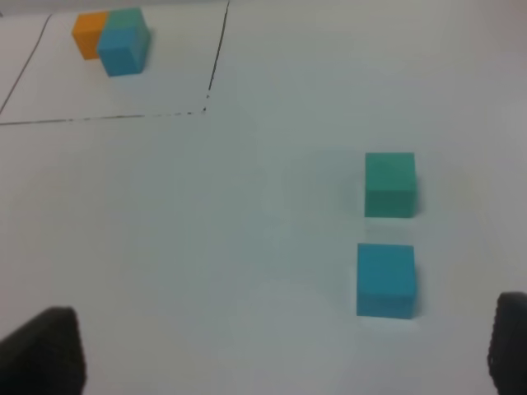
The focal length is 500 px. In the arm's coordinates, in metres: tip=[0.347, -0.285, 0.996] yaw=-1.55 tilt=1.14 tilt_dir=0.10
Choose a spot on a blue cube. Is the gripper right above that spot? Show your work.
Blue cube: pixel (385, 278)
Going straight down, the gripper lands: below the image
Offset right in the image ≈ 0.060 m
Offset up in the image ≈ 0.139 m
Image right, in the arm's axes = (cos(yaw), sin(yaw)) = (cos(-1.55), sin(-1.55)) = (0.021, -1.000)
Image up, in the arm's axes = (-sin(yaw), cos(yaw)) = (1.000, 0.021)
Move = offset right · image right + offset up · image up = 0.060 · (0.021, -1.000) + 0.139 · (1.000, 0.021) = (0.140, -0.057) m
Target = tip + move = (0.347, -0.285) + (0.140, -0.057) = (0.487, -0.342) m
Distance to move = √(0.140² + (-0.057)²) = 0.151 m
Lined up (within 0.02 m)? 0.151 ≥ 0.02, so no
